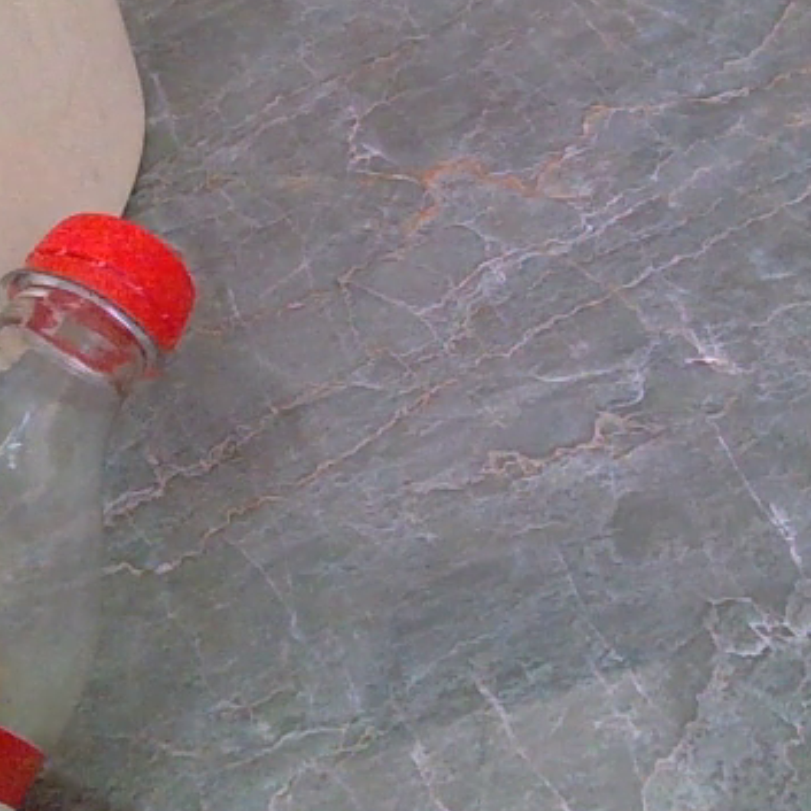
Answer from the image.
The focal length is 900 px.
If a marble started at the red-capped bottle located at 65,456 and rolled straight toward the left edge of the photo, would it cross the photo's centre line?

No.

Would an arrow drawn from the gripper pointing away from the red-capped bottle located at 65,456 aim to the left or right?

Right.

